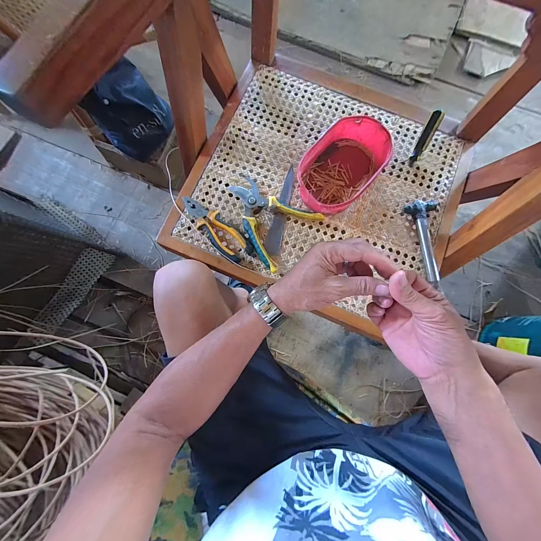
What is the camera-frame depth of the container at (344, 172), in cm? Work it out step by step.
Opposite edges: (381, 122), (304, 204)
Real size parallel to the image plane ≈ 20.9 cm
Apparent size = √((381 - 304)² + (204 - 122)²) = 112 px
Focal length ≈ 240 px
Depth = focal length × real size / apparent size = 240 × 20.9 / 112 = 44.8 cm
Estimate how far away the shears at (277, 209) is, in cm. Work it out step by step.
Opposite edges: (226, 188), (324, 218)
Real size parallel to the image plane ≈ 18.8 cm
Apparent size = √((324 - 226)² + (218 - 188)²) = 102 px
Depth = focal length × real size / apparent size = 240 × 18.8 / 102 = 44.2 cm
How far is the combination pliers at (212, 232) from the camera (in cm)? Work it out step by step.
Opposite edges: (182, 197), (242, 258)
Real size parallel to the image plane ≈ 15.6 cm
Apparent size = √((242 - 182)² + (258 - 197)²) = 86 px
Depth = focal length × real size / apparent size = 240 × 15.6 / 86 = 43.5 cm
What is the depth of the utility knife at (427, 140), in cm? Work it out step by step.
Opposite edges: (440, 109), (410, 166)
Real size parallel to the image plane ≈ 12.3 cm
Apparent size = √((440 - 410)² + (166 - 109)²) = 64 px
Depth = focal length × real size / apparent size = 240 × 12.3 / 64 = 46.1 cm
